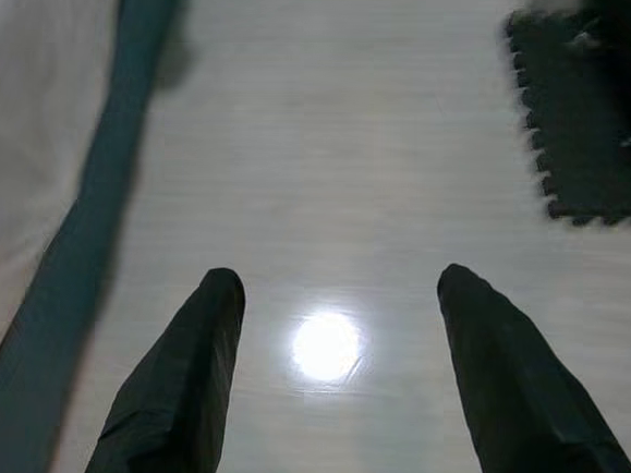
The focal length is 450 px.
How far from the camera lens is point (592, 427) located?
0.06 metres

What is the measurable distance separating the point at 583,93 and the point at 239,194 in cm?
65.5

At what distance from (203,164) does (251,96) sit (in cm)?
17.0

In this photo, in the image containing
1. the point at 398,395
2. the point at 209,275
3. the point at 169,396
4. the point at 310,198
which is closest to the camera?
the point at 169,396

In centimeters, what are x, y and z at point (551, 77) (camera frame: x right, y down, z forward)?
(45.1, -30.3, 85.3)

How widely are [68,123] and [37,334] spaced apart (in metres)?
0.30

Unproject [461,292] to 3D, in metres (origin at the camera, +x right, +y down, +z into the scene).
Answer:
(0.030, 0.012, 0.093)

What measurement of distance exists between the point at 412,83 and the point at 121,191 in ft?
1.89

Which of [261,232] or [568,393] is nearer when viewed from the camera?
[568,393]

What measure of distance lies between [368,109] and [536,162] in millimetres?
313

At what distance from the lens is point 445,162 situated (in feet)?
2.60

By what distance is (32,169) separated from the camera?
0.57 m

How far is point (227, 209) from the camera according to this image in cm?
77.4

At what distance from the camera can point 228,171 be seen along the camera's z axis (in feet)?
2.62

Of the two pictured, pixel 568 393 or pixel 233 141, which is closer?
pixel 568 393

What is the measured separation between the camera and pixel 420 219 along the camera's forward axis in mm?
761

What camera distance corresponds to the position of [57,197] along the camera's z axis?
0.61 metres

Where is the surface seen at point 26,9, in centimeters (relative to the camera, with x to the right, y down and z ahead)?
(-37.2, -29.3, 56.2)

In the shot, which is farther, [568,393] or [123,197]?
[123,197]

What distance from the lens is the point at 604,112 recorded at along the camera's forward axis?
31.60 inches

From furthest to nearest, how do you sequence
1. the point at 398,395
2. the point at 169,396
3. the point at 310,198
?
1. the point at 310,198
2. the point at 398,395
3. the point at 169,396

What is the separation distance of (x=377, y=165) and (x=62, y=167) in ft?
1.65

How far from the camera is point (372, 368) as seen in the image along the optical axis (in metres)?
0.65
